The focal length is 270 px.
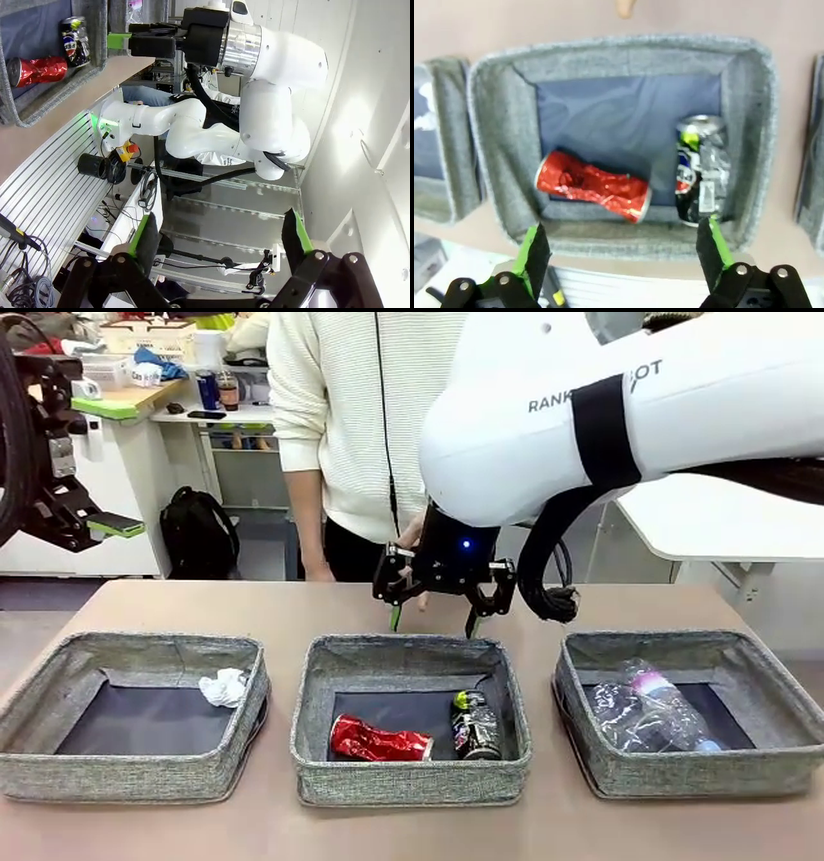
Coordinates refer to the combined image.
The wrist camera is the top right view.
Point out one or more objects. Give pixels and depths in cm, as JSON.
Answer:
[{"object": "dark can", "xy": [700, 168], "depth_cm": 27.2}, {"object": "red can", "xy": [592, 186], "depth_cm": 29.6}]

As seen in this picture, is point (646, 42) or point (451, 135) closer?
point (646, 42)

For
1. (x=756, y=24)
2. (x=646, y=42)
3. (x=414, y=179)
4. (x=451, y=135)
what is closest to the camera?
(x=646, y=42)

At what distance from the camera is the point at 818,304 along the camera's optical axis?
0.406 meters

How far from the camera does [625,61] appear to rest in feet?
0.925

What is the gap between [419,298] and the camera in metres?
0.416

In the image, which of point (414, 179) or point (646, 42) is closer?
point (646, 42)

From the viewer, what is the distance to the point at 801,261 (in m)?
0.330

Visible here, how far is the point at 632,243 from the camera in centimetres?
29.2

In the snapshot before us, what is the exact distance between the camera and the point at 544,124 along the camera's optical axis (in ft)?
1.065

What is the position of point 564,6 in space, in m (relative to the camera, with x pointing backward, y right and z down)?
(-0.285, -0.061, -0.170)

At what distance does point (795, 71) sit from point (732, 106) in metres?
0.092

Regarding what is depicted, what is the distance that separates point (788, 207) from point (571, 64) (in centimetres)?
32.3

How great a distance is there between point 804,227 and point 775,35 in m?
0.228

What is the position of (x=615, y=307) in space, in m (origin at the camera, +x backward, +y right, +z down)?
(-0.596, -0.007, 0.367)

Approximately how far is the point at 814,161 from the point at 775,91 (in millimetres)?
126

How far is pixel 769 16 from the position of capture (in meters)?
0.248

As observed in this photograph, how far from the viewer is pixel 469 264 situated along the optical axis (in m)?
0.567
